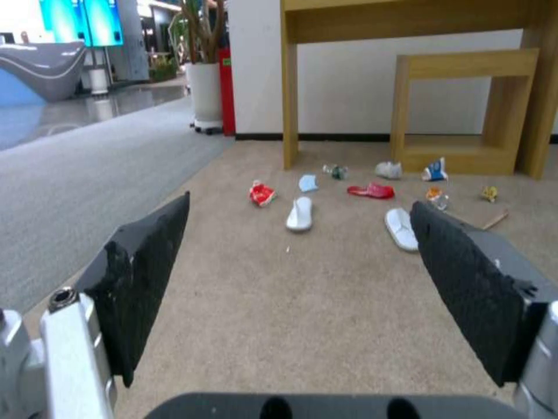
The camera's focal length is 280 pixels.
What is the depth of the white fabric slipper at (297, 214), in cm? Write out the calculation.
Real size ≈ 9.0 cm
Edges: (289, 214), (311, 214)
Apparent size = 311 - 289 = 22 px
Distance = focal length × real size / apparent size = 280 × 9.0 / 22 = 114.5 cm
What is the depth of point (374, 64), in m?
2.021
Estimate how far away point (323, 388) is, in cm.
58.5
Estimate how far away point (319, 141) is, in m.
2.239
